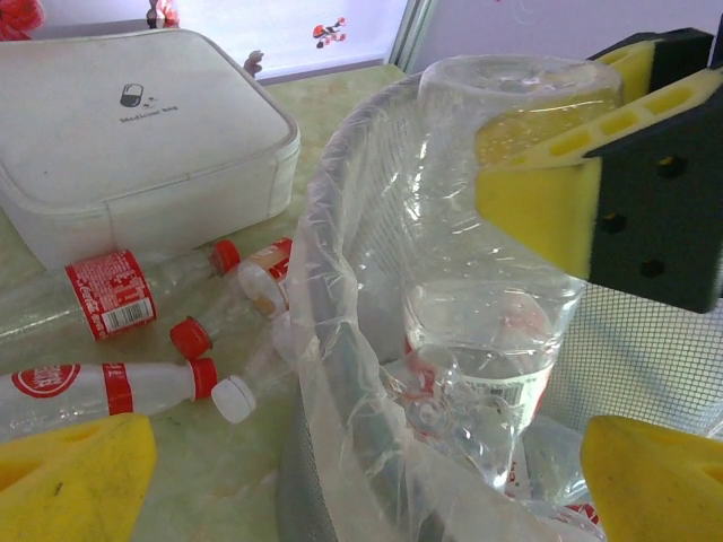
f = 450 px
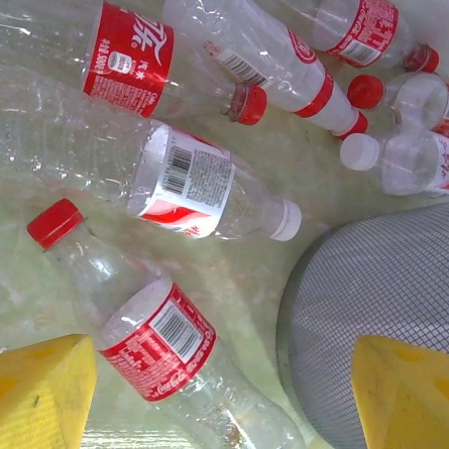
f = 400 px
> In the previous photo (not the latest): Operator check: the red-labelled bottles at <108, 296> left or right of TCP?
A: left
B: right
A: left
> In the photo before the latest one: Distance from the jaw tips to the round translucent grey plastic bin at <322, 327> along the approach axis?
8mm
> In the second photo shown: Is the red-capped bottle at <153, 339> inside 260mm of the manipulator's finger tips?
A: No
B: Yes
B: Yes
